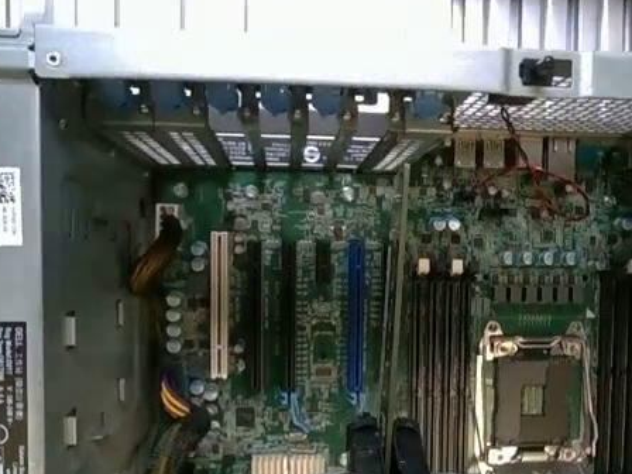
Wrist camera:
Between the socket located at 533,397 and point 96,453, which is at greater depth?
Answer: The socket located at 533,397.
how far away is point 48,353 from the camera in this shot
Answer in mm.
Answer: 191 mm.
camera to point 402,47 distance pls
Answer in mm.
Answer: 192 mm.
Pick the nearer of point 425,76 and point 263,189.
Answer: Point 425,76.
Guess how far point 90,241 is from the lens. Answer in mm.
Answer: 235 mm.
